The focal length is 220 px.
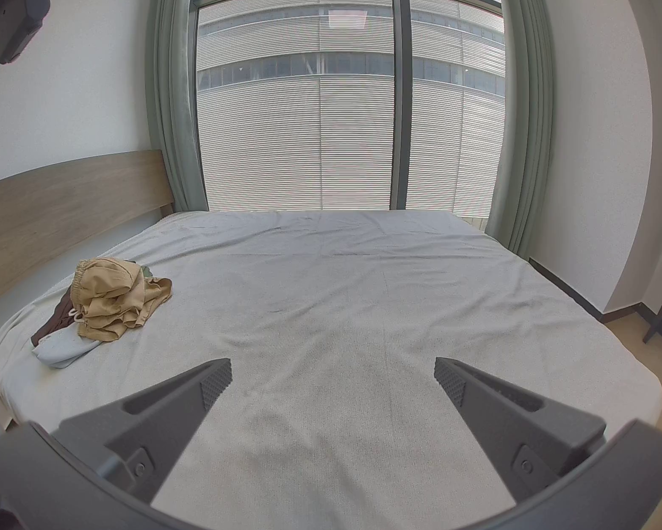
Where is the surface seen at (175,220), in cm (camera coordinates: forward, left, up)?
(120.1, 99.3, 26.8)

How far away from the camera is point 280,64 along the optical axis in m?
1.083

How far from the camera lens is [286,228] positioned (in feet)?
3.380

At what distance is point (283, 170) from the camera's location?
140.5 cm

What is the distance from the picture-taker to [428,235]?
94.2cm

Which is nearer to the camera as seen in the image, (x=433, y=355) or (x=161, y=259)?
(x=433, y=355)

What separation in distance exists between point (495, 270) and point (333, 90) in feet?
4.533

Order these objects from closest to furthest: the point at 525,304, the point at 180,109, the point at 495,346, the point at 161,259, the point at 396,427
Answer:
the point at 396,427 → the point at 495,346 → the point at 525,304 → the point at 161,259 → the point at 180,109

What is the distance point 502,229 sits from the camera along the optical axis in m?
1.285

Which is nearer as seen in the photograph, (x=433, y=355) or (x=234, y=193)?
(x=433, y=355)

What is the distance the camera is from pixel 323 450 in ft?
0.814

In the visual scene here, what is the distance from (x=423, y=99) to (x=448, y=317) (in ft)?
4.442

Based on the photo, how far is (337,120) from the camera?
126.3 cm

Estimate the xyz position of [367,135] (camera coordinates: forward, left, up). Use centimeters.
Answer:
(130.6, -24.7, 85.9)

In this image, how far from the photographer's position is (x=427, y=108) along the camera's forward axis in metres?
1.116

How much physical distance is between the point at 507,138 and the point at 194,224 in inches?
80.50

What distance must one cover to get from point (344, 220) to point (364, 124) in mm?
717

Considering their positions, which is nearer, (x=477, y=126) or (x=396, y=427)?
(x=396, y=427)

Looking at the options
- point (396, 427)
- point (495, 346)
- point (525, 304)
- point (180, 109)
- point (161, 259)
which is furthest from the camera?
point (180, 109)

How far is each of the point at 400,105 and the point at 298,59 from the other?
0.737 meters

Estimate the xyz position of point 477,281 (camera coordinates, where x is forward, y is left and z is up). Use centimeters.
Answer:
(59.8, -45.0, -5.6)

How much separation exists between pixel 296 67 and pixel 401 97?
2.335ft

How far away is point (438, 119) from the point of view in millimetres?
1141
